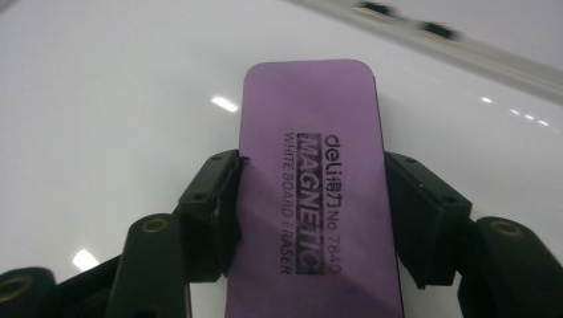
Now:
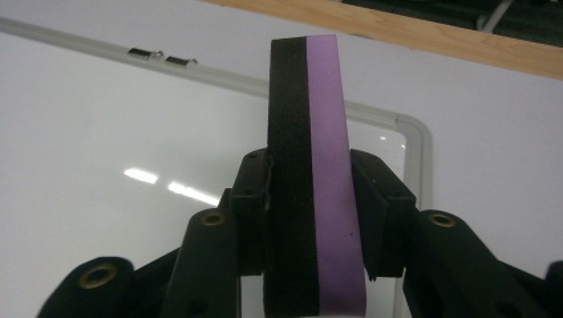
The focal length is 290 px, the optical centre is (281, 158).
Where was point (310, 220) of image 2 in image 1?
moved
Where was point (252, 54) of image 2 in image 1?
[542, 24]
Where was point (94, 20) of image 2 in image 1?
out of view
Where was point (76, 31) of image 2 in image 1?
out of view
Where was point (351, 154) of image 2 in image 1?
on the gripper
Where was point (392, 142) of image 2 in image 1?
out of view
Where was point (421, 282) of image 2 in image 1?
on the gripper
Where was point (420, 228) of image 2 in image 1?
on the gripper
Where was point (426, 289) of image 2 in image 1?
on the gripper
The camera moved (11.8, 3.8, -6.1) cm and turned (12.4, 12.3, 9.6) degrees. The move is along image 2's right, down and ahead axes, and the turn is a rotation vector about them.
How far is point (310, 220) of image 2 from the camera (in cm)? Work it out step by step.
Match in image 1: it moved, so can't triangulate
Depth ≈ 8.6 cm
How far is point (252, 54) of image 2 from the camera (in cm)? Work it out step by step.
Match in image 1: (542, 24)
Lens distortion: small
Without the rotation = (542, 24) rotated by (-12.4, -12.3, -9.6) degrees = (418, 79)
Shift in x = 418 − 252 = 166 px
Pixels from centre = 418 − 281 = 137 px
Depth = (focal length × move right − pixels from centre × move ahead) / shift = (290 × 11.8 − 137 × (-6.1)) / 166 = (3422 − (-835.7)) / 166 = 4257.7 / 166 = 25.6 cm
